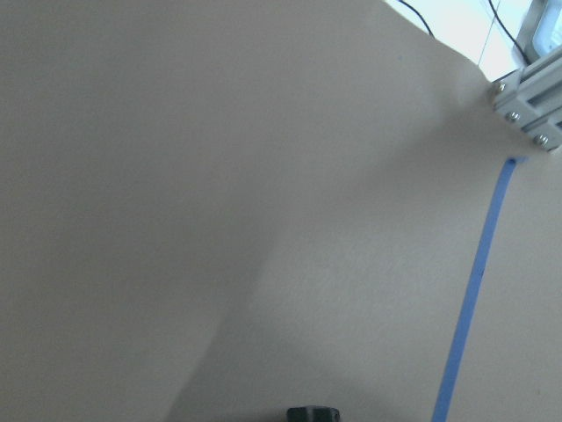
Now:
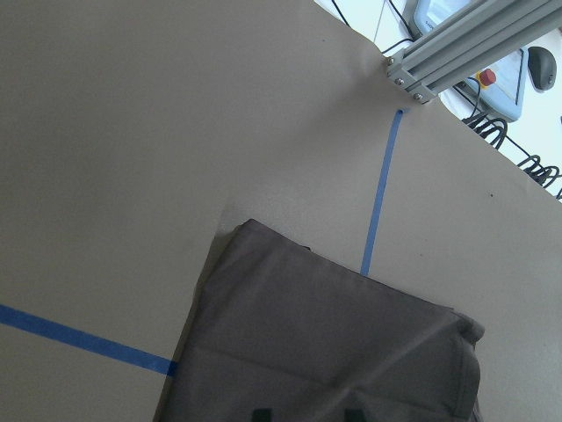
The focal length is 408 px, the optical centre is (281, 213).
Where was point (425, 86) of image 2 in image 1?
[553, 125]
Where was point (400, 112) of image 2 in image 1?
[512, 161]
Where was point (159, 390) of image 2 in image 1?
out of view
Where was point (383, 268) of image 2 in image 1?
[472, 413]
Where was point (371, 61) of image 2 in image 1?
[470, 88]
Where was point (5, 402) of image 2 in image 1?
out of view
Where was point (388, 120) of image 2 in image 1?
[492, 173]
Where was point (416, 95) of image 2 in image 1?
[538, 137]
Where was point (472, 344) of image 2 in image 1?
out of view
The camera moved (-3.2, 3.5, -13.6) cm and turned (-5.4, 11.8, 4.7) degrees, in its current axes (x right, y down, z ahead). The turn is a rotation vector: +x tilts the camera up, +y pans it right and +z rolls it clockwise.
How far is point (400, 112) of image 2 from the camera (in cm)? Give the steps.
Same point in image 1: (512, 161)
Lens distortion: small
With the camera's turn undone = (512, 161) rotated by (5.4, -11.8, -4.7) degrees = (408, 113)
Parallax in x = 408 - 400 = 8 px, too small to triangulate
Depth by eye: about 49.3 cm
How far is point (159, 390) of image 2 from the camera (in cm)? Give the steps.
Same point in image 1: out of view, so can't triangulate
Depth by eye: about 28.7 cm
